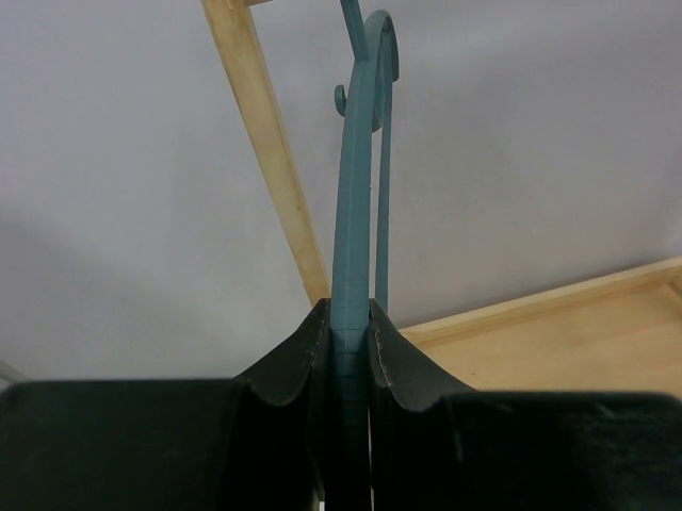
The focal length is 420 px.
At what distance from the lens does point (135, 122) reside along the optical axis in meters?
0.38

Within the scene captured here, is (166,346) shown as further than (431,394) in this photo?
Yes

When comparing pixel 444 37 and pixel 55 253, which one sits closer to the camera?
pixel 444 37

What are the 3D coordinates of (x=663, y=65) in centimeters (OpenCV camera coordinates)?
(32.5, -19.6, 42.2)

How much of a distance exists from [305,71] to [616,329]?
0.59 m

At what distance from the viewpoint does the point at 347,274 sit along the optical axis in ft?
0.39

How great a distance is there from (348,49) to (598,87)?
0.879ft

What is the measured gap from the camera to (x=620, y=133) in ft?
1.56

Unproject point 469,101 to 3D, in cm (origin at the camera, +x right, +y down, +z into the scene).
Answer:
(12.3, -15.5, 41.6)

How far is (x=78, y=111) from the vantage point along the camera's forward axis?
1.182ft

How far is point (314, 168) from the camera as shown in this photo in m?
0.44

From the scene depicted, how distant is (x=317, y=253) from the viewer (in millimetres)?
296

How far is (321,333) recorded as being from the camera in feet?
0.37

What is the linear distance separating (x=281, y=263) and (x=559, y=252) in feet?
1.33

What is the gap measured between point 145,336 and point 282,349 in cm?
57.1

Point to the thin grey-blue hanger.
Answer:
[357,160]

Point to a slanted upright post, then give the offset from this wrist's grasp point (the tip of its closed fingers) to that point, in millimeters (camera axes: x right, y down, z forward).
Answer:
(272, 149), offset (-42, -78, 81)

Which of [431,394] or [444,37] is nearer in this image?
[431,394]

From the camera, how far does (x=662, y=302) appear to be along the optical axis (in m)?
0.65
